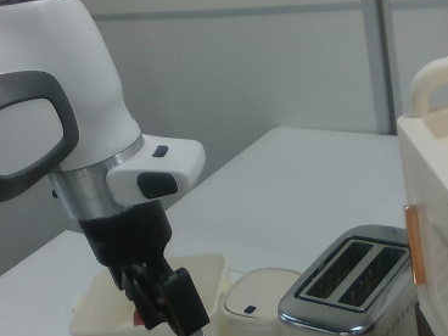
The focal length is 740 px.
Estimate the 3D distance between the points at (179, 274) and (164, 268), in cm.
2.7
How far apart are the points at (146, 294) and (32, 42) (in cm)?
24.1
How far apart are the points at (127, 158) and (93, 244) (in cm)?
9.1
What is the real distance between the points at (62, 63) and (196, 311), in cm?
23.8
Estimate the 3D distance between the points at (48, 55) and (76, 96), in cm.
3.6
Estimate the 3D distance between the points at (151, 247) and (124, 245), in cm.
2.4
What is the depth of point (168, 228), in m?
0.67
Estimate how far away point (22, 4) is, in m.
0.54
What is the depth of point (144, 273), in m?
0.67
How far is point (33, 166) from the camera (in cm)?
54.3
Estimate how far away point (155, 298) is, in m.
0.68
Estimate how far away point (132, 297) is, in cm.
74.7
